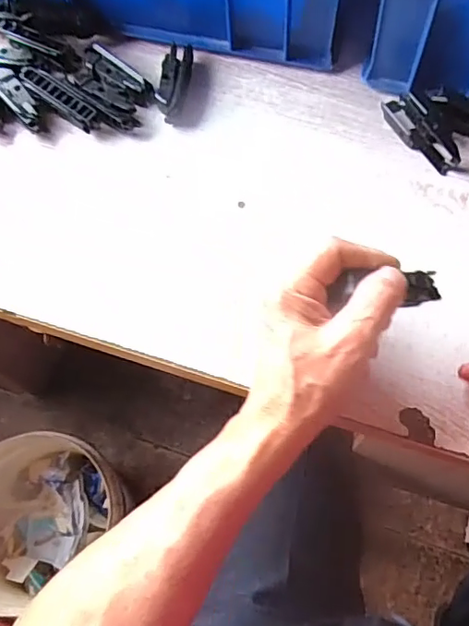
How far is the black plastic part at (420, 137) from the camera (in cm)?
43.4
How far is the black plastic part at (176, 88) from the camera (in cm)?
45.4
